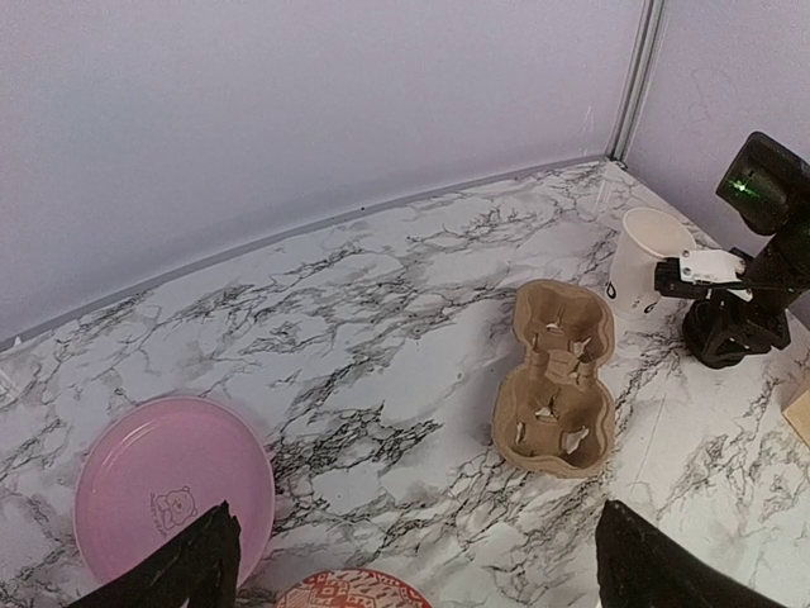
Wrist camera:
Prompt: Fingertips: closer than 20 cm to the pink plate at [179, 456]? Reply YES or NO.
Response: NO

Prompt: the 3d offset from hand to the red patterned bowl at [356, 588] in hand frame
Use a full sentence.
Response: I can touch the red patterned bowl with my fingertips by moving 4.0 cm left, 18.8 cm down and 8.6 cm forward.

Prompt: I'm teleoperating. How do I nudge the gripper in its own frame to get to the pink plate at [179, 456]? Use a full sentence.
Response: The fingertips will meet the pink plate at [179, 456] after a gripper-frame move of 21.4 cm left, 17.1 cm down and 18.7 cm forward.

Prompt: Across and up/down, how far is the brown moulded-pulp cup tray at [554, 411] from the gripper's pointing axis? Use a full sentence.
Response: The sideways and vertical offset from the gripper's axis to the brown moulded-pulp cup tray at [554, 411] is 13.0 cm right and 15.3 cm down.

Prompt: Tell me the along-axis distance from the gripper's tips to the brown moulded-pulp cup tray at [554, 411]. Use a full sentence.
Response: In the pointing direction, the distance still to close between the jaws and the brown moulded-pulp cup tray is 24.2 cm.

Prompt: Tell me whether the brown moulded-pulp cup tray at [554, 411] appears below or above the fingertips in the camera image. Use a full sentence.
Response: In the camera image, the brown moulded-pulp cup tray at [554, 411] is above the fingertips.

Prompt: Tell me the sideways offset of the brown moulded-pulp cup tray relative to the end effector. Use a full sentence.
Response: With respect to the gripper tips, the lateral displacement of the brown moulded-pulp cup tray is 13.0 cm right.

